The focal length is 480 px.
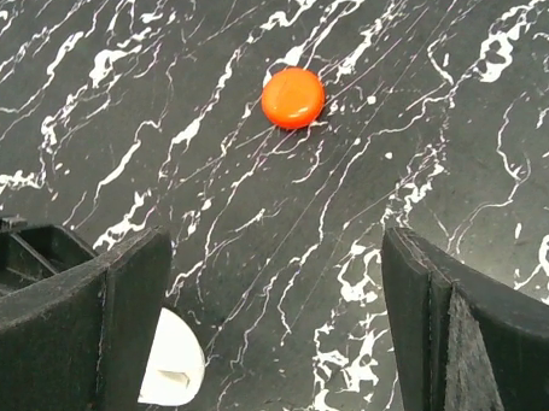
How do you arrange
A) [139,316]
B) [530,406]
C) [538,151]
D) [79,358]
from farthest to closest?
[538,151]
[139,316]
[79,358]
[530,406]

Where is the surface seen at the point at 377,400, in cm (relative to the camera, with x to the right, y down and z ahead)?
(6.6, 12.5, 30.7)

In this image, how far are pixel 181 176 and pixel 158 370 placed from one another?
24.6 cm

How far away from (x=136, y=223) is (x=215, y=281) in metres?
0.09

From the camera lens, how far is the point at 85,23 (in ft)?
1.56

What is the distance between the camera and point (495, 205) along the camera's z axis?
0.32 metres

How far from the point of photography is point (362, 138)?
1.172 feet

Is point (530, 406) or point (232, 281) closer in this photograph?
point (530, 406)

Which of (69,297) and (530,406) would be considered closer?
(530,406)

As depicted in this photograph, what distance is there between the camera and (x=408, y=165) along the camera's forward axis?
13.43 inches

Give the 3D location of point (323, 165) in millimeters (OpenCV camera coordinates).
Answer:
(38, -31, 360)

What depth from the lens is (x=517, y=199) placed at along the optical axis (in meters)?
0.31

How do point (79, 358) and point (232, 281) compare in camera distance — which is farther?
point (232, 281)

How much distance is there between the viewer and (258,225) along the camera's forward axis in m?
0.36

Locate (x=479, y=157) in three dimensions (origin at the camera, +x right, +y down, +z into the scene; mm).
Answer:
(146, -34, 327)

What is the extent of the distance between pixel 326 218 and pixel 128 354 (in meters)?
0.25

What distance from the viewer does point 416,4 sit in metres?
0.37

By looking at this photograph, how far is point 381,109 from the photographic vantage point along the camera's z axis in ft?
1.18

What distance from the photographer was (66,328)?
0.269 feet

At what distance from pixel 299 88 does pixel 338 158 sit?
61 millimetres

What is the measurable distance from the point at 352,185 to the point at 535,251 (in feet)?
0.43

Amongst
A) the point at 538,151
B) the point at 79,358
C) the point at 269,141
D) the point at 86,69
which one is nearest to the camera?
the point at 79,358
